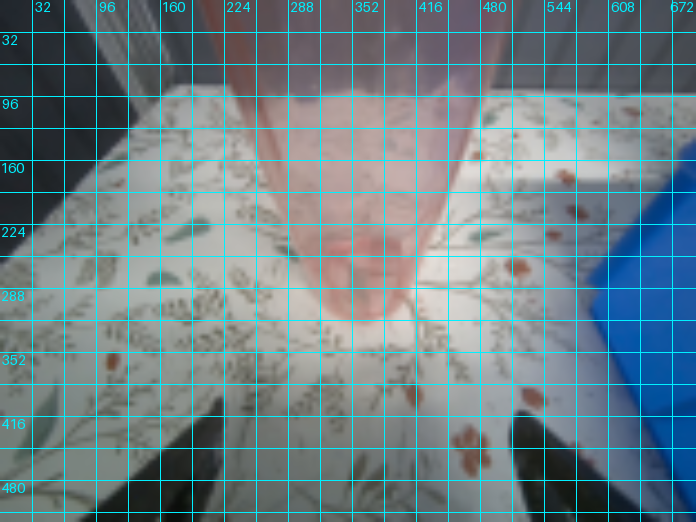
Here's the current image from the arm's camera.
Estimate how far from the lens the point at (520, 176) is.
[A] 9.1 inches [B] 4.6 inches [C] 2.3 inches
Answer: A
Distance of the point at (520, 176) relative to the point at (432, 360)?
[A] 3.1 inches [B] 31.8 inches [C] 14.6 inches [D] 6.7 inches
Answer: D
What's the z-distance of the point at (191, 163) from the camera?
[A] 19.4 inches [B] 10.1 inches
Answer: B
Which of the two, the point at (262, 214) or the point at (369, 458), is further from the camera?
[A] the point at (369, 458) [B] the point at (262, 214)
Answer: B
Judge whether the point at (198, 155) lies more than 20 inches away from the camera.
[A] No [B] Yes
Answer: A
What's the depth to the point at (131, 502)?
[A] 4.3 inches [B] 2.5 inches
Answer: B
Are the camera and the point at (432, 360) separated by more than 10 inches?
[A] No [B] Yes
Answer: A
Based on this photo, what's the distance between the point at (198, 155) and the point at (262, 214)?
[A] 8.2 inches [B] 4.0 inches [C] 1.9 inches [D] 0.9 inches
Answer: B
